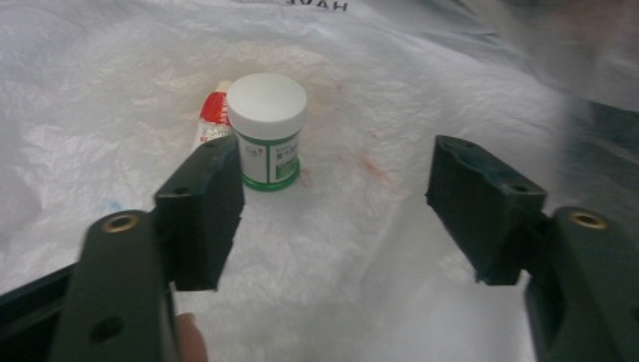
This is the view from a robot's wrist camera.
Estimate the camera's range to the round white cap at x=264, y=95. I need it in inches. About 6.4 inches
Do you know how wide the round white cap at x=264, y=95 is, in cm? About 3.7 centimetres
